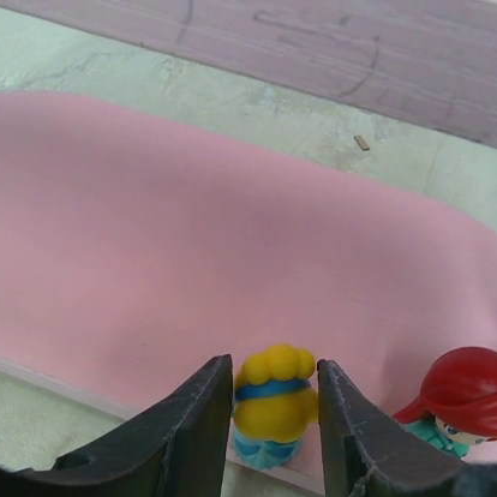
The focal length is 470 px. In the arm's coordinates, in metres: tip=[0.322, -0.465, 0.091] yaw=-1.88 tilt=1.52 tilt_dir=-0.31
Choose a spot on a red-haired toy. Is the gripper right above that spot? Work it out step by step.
Red-haired toy: at (469, 402)
Where the gripper would land: (274, 369)
Gap right in the picture ~ 0.063 m
Gap up in the picture ~ -0.008 m
Picture right, in the arm's axes = (cos(yaw), sin(yaw)) = (cos(-1.88), sin(-1.88)) = (-0.304, -0.953)
Picture up, in the arm's axes = (-sin(yaw), cos(yaw)) = (0.953, -0.304)
Move = gap right * picture right + gap up * picture up = 0.063 * (-0.304, -0.953) + (-0.008) * (0.953, -0.304) = (-0.027, -0.058) m
Target = tip + move = (0.322, -0.465) + (-0.027, -0.058) = (0.295, -0.523) m
Length of the move = sqrt((-0.027)**2 + (-0.058)**2) = 0.064 m
Lined up (within 0.02 m)? 0.064 >= 0.02, so no
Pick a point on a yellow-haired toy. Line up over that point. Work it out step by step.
Yellow-haired toy: at (275, 396)
Where the gripper would land: (274, 369)
Gap right in the picture ~ 0.000 m
Gap up in the picture ~ -0.013 m
Picture right, in the arm's axes = (cos(yaw), sin(yaw)) = (cos(-1.88), sin(-1.88)) = (-0.304, -0.953)
Picture up, in the arm's axes = (-sin(yaw), cos(yaw)) = (0.953, -0.304)
Move = gap right * picture right + gap up * picture up = 0.000 * (-0.304, -0.953) + (-0.013) * (0.953, -0.304) = (-0.012, 0.004) m
Target = tip + move = (0.322, -0.465) + (-0.012, 0.004) = (0.310, -0.461) m
Length of the move = sqrt((-0.012)**2 + 0.004**2) = 0.013 m
Lined up before the move (within 0.02 m)? 0.013 < 0.02, so yes
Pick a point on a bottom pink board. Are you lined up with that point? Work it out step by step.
Bottom pink board: at (102, 246)
Where the gripper would land: (274, 369)
Gap right in the picture ~ -0.087 m
Gap up in the picture ~ 0.088 m
Picture right, in the arm's axes = (cos(yaw), sin(yaw)) = (cos(-1.88), sin(-1.88)) = (-0.304, -0.953)
Picture up, in the arm's axes = (-sin(yaw), cos(yaw)) = (0.953, -0.304)
Move = gap right * picture right + gap up * picture up = -0.087 * (-0.304, -0.953) + 0.088 * (0.953, -0.304) = (0.110, 0.056) m
Target = tip + move = (0.322, -0.465) + (0.110, 0.056) = (0.432, -0.409) m
Length of the move = sqrt(0.110**2 + 0.056**2) = 0.123 m
Lined up (within 0.02 m)? 0.123 >= 0.02, so no
